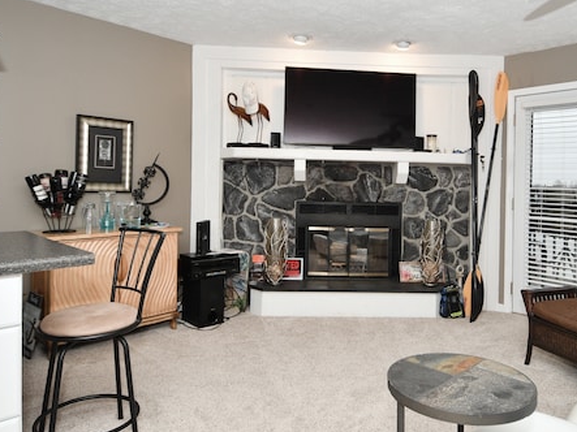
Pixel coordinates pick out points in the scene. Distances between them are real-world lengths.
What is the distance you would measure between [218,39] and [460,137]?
7.98 ft

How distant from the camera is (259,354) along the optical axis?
10.4 ft

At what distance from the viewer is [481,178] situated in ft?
13.7

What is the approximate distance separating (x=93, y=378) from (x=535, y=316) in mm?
2731

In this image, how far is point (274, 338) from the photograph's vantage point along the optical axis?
349 cm

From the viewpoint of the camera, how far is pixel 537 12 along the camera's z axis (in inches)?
120

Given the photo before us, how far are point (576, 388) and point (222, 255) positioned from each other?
2672 mm

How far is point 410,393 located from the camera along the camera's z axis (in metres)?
1.37

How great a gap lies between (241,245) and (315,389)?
2.09m

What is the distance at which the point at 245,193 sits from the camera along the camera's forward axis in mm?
4487

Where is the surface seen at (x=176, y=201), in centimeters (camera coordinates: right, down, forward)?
(-99, -14, 425)

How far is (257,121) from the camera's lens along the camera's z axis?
4.43 metres

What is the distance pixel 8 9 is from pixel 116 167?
50.2 inches

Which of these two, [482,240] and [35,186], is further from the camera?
[482,240]

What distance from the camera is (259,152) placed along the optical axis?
13.5 ft

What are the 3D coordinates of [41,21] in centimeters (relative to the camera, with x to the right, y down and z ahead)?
(-176, -140, 345)

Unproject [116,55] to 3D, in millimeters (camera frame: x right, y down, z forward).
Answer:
(-1370, -1297, 3816)

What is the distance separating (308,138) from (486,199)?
5.69ft

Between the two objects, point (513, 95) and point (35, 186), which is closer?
point (35, 186)

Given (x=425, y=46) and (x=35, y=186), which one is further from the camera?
(x=425, y=46)

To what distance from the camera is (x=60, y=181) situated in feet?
11.0
